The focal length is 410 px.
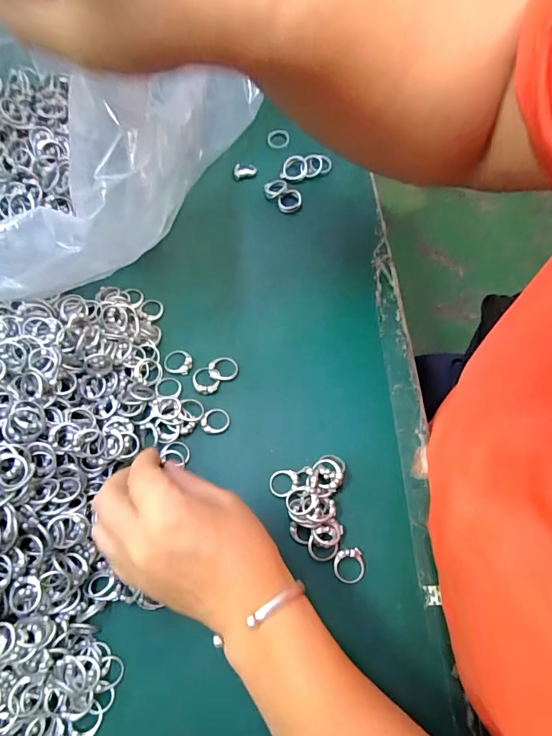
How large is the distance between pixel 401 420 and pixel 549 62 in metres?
0.203

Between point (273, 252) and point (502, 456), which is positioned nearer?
point (502, 456)

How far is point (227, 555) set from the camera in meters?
0.194

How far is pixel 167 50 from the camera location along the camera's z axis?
195mm

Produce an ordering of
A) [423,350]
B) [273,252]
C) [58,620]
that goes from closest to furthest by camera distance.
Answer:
[58,620]
[273,252]
[423,350]

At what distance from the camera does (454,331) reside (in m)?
1.223

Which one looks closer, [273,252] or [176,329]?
[176,329]

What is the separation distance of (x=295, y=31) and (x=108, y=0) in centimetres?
7.4

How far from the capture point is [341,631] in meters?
0.250

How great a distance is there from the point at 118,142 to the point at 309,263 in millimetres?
194

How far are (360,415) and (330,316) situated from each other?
9.1cm

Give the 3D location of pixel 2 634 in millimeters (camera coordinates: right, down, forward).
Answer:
(-161, 158, 210)

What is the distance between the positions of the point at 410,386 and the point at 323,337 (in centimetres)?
8.0

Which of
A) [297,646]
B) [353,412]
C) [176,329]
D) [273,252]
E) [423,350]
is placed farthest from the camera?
[423,350]

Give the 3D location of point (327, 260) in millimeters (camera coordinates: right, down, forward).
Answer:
(45, -84, 390)

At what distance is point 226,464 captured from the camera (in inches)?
11.92

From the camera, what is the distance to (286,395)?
33.1 centimetres

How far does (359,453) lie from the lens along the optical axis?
0.307 m

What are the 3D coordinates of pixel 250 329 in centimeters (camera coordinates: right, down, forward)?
(-2.1, -2.5, 35.7)

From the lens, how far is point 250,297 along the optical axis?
37.2 centimetres

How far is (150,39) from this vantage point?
0.189m

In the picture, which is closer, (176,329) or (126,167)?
(126,167)

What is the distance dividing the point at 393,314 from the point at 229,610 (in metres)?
0.266
